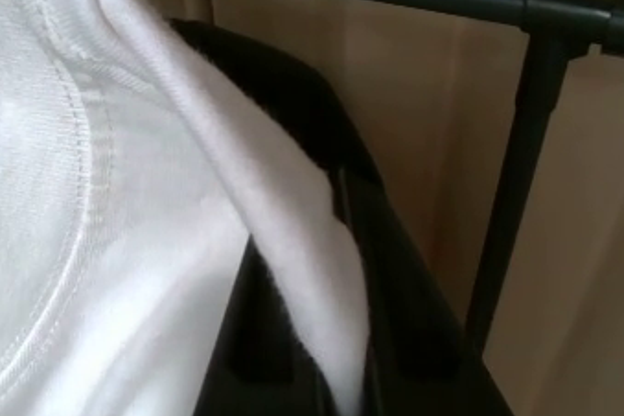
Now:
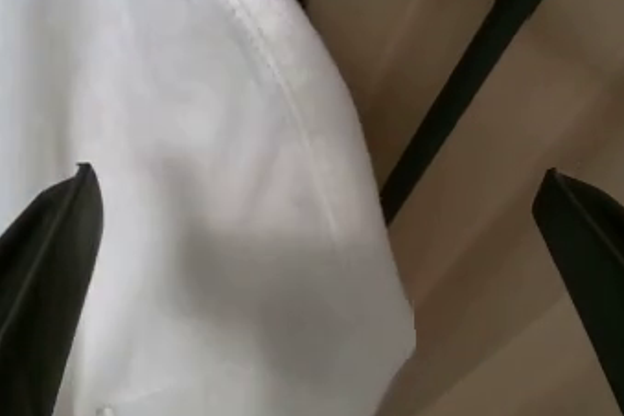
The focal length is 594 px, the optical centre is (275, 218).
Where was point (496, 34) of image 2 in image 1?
[531, 127]
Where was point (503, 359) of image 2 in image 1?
out of view
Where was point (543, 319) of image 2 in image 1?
out of view
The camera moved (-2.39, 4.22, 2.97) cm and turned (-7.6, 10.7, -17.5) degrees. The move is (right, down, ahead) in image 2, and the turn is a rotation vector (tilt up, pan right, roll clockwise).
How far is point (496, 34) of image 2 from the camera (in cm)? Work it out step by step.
Same point in image 1: (531, 127)
Lens distortion: small
Corrected for the turn = (531, 127) rotated by (7.6, -10.7, 17.5) degrees = (439, 116)
Shift in y = 116 - 34 = 82 px
Pixels from centre = 116 - 218 = -102 px
Depth = (focal length * move down - pixels from centre * move ahead) / shift = (594 * 4.22 - (-102) * 2.97) / 82 = (2506.68 - (-302.94)) / 82 = 2809.62 / 82 = 34.3 cm
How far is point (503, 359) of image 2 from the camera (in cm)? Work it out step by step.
Same point in image 1: out of view, so can't triangulate
Depth by eye ~ 78.7 cm
